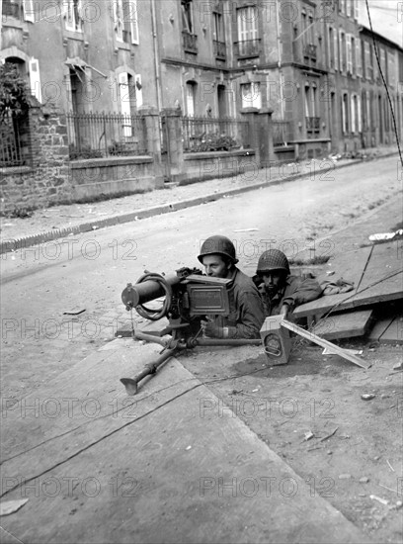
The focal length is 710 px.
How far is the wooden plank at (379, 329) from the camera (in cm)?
545.7
